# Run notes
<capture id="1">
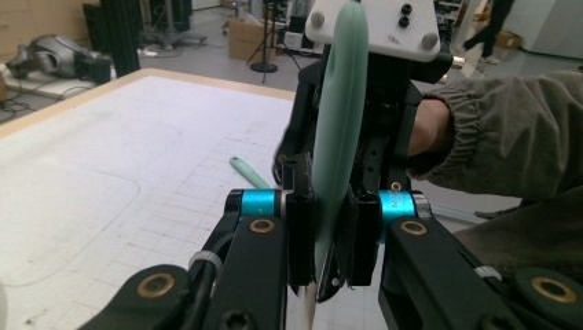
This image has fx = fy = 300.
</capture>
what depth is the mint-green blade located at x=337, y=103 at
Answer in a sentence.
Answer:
The distance from the camera to the mint-green blade located at x=337, y=103 comes out to 0.074 metres.
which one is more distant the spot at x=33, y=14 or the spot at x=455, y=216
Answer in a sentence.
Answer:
Of the spot at x=33, y=14 and the spot at x=455, y=216, the camera is farther from the spot at x=33, y=14.
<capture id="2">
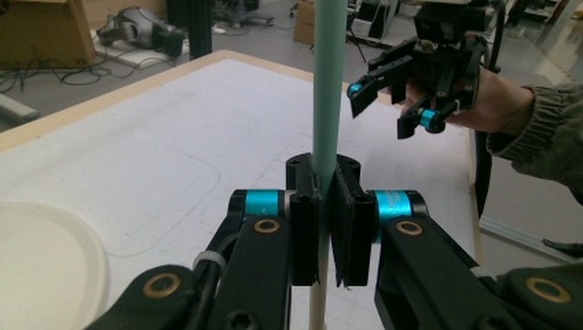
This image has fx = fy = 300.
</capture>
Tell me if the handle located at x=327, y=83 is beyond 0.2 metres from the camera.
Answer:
No.
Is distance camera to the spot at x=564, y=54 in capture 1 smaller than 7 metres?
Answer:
Yes.
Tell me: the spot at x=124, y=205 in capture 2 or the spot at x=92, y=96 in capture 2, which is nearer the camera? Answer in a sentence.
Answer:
Of the spot at x=124, y=205 in capture 2 and the spot at x=92, y=96 in capture 2, the shallower in depth is the spot at x=124, y=205 in capture 2.
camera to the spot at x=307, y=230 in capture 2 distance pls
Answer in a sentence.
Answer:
The depth at the spot at x=307, y=230 in capture 2 is 0.080 metres.
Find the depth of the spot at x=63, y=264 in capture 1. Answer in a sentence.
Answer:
The depth of the spot at x=63, y=264 in capture 1 is 0.243 metres.
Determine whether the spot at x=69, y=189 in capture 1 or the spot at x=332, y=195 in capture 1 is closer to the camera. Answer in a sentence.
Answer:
Looking at the spot at x=69, y=189 in capture 1 and the spot at x=332, y=195 in capture 1, what sits nearer the lens is the spot at x=332, y=195 in capture 1.
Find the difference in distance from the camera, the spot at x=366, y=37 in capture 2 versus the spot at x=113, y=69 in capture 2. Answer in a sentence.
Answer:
Subtracting the depth of the spot at x=113, y=69 in capture 2 from that of the spot at x=366, y=37 in capture 2 gives 1.301 metres.
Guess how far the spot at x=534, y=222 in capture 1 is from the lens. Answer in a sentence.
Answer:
The spot at x=534, y=222 in capture 1 lies at roughly 0.356 metres from the camera.
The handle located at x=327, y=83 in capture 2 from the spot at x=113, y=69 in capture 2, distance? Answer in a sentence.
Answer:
The vector from the handle located at x=327, y=83 in capture 2 to the spot at x=113, y=69 in capture 2 has a length of 2.345 metres.
